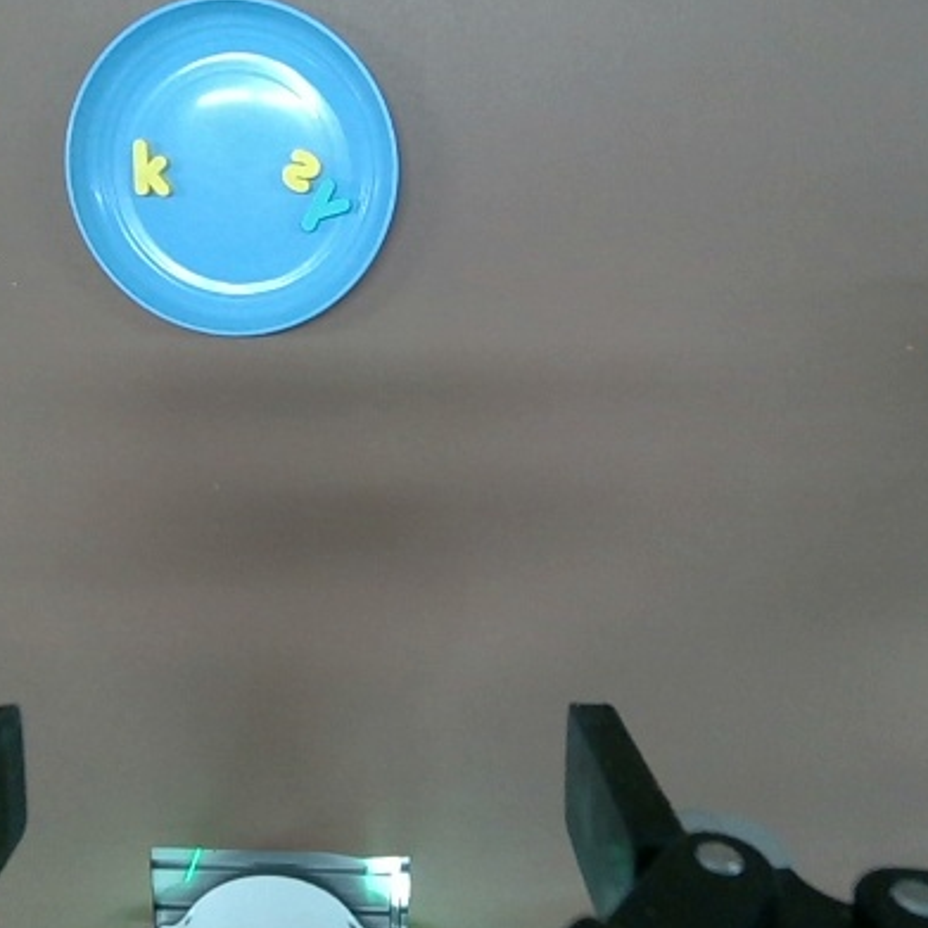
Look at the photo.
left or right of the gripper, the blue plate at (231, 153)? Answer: left
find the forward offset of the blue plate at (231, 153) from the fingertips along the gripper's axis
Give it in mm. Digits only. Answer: 411
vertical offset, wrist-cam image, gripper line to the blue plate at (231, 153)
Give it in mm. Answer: up 163
